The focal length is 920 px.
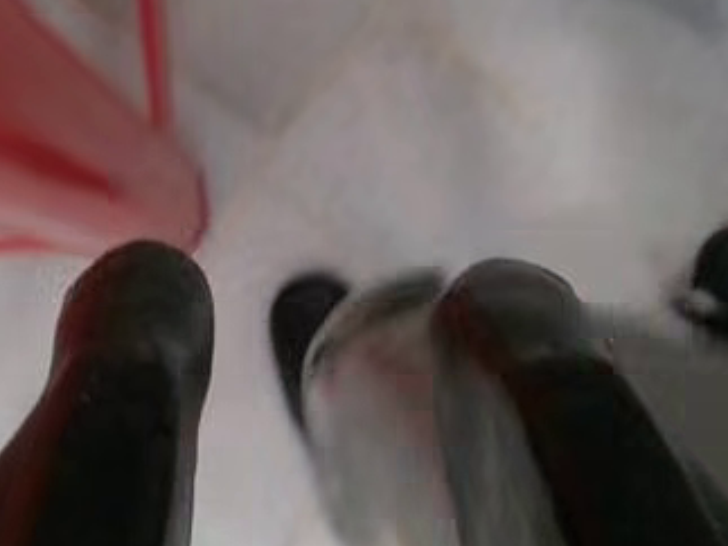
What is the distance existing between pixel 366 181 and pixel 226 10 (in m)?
0.149

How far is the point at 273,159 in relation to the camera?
0.616 m

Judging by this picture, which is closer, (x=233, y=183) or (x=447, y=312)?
(x=447, y=312)

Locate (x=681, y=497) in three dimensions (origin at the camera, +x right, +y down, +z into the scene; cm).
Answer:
(2.2, 1.6, 6.7)

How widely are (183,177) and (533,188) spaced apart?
241 millimetres

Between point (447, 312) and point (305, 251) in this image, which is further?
point (305, 251)

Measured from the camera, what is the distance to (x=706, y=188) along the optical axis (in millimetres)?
653

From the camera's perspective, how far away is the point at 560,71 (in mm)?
636

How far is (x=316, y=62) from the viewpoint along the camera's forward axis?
2.023 feet

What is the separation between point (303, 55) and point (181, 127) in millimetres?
95

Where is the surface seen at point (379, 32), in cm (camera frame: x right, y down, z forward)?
(0.9, -16.2, 62.1)

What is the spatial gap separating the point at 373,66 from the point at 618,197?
190 millimetres

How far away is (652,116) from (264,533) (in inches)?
15.28

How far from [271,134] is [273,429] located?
201mm

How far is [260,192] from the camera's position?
2.021 ft

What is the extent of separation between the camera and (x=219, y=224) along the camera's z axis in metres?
0.613

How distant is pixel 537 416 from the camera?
74 millimetres

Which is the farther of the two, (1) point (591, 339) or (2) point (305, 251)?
(2) point (305, 251)

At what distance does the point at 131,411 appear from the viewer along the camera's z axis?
0.067 metres

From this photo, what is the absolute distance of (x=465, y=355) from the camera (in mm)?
91

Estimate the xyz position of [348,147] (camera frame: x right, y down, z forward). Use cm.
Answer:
(-1.2, -8.4, 62.2)
